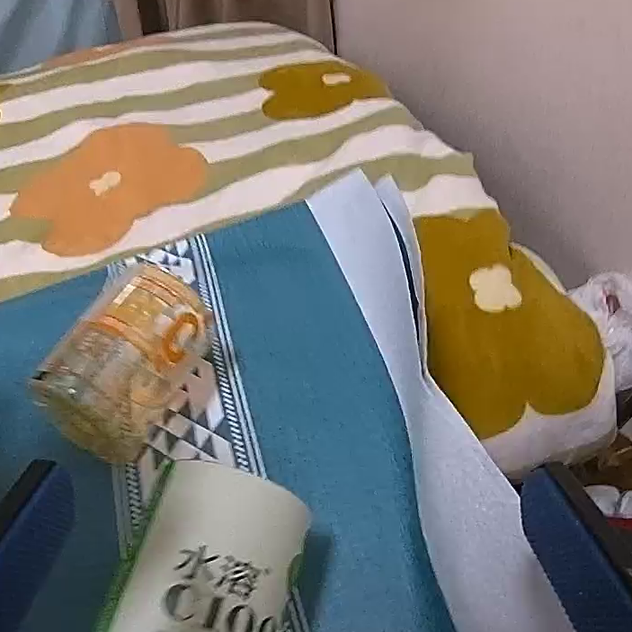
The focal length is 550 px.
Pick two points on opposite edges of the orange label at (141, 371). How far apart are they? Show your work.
Physical span ≈ 5.9 cm
Opposite edges: (75, 323), (180, 399)
Span in the image = √((180 - 75)² + (399 - 323)²) = 130 px
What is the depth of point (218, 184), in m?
0.690
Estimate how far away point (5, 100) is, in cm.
88.4
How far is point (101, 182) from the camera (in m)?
0.717
